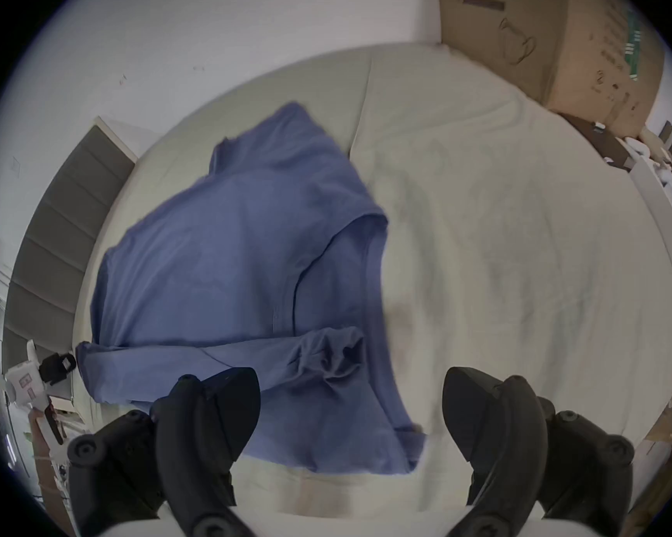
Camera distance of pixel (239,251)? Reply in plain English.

In this image, the depth of pixel (239,251) is roughly 23cm.

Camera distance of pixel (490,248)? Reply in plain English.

In this image, the depth of pixel (490,248) is roughly 16cm.

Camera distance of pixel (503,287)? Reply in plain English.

In this image, the depth of pixel (503,287) is roughly 15cm.

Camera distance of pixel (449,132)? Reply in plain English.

In this image, the depth of pixel (449,132) is roughly 23cm.

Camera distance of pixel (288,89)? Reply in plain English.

In this image, the depth of pixel (288,89) is roughly 41cm.

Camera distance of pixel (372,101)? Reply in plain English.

In this image, the depth of pixel (372,101) is roughly 29cm.

